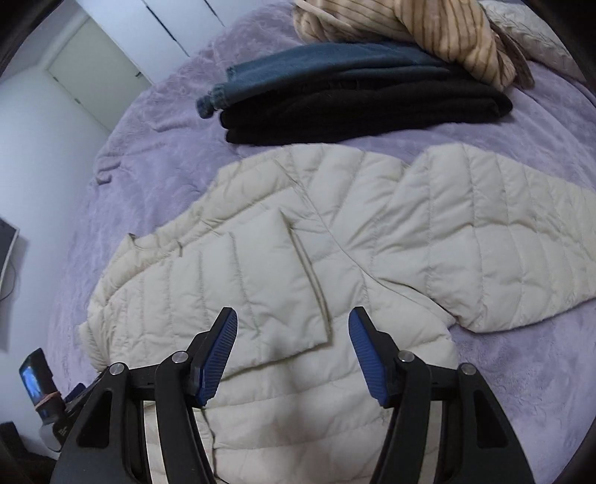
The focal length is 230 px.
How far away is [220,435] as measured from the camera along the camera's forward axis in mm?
135

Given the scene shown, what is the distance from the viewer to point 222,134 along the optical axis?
36.5 centimetres

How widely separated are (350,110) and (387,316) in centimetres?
24.1

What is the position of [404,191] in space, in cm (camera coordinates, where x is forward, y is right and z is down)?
(15.8, 8.6, -4.7)

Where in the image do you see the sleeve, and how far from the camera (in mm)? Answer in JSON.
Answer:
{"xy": [253, 286], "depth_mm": 174}

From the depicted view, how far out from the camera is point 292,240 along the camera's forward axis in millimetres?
184

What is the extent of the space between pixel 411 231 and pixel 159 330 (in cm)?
23.7

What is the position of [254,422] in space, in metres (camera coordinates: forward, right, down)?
(0.133, -0.028, 0.126)

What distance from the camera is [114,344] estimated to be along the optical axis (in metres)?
0.21

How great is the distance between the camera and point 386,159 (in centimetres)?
17.8

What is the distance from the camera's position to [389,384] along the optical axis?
0.06m

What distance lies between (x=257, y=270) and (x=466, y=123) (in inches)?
12.39

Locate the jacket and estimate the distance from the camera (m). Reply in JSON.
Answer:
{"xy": [335, 260], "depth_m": 0.168}

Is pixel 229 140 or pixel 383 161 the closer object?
pixel 383 161

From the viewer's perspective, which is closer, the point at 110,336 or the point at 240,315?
the point at 240,315

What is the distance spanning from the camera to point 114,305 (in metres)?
0.23

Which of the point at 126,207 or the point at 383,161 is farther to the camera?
the point at 126,207

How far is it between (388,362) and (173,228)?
27.2 centimetres

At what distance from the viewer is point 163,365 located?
0.07 m

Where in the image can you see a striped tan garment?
[428, 33]
